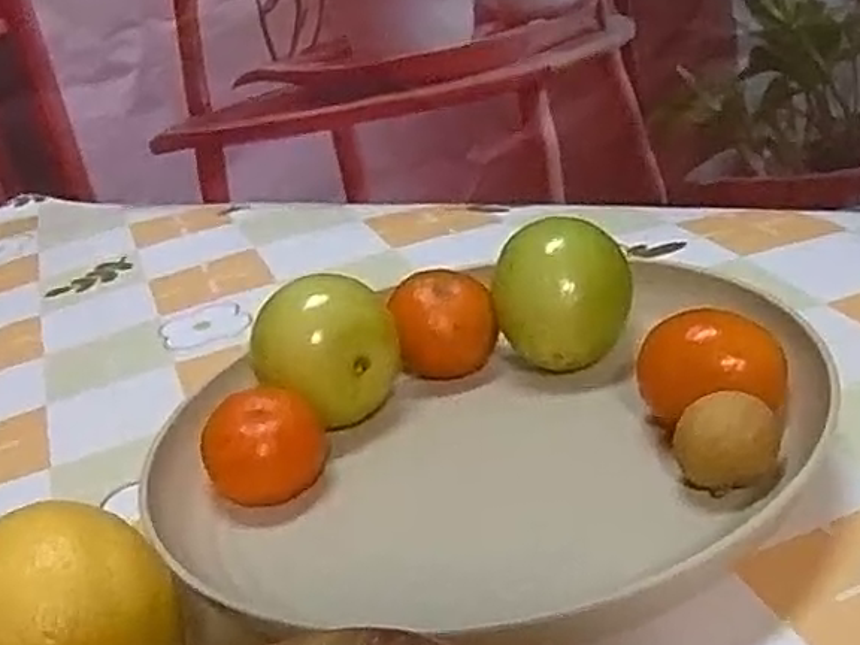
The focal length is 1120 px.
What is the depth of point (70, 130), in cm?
92.1
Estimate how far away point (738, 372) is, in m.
0.295
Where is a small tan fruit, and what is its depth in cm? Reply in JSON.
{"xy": [723, 444], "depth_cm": 27.9}
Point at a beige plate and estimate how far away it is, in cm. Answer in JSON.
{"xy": [508, 511], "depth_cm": 30.7}
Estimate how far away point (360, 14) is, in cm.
93.7
